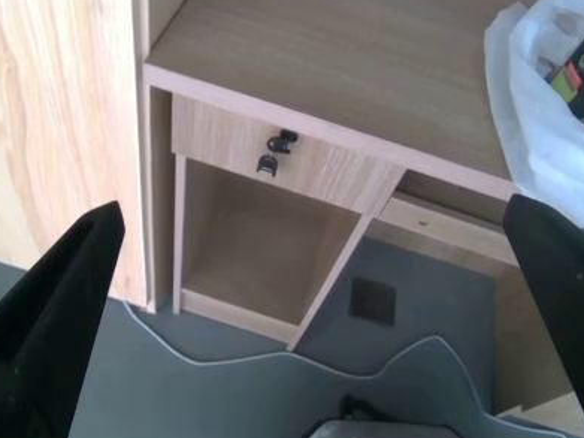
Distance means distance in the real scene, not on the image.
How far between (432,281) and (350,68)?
33.32 inches

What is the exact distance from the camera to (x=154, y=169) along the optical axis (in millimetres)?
686

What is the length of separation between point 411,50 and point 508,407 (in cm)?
83.0

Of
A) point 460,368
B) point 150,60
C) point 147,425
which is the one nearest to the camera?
point 150,60

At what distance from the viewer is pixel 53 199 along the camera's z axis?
80.8 cm

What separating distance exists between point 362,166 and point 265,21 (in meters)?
0.214

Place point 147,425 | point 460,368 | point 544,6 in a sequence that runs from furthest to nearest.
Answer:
point 460,368
point 147,425
point 544,6

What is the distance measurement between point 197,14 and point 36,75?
0.700 ft

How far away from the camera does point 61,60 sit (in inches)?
21.92

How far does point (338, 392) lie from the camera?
3.566ft

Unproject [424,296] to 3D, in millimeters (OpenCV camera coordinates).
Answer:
(341, 202, 1265)

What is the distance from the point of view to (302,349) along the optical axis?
1137mm

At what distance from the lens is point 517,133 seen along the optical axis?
554mm

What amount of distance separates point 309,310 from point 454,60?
53.5 centimetres

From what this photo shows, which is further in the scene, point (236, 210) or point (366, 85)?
point (236, 210)

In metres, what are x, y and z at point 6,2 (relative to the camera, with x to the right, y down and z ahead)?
(-0.310, -0.235, 0.514)

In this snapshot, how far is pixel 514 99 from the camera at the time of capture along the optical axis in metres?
0.564

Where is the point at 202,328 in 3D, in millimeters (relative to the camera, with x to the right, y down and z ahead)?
(-213, 259, 1132)

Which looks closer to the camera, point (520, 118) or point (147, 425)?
point (520, 118)

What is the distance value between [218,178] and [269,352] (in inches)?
16.50

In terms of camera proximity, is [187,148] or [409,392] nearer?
[187,148]

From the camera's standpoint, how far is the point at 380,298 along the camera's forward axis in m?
1.242

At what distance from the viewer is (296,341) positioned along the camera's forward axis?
3.557 ft
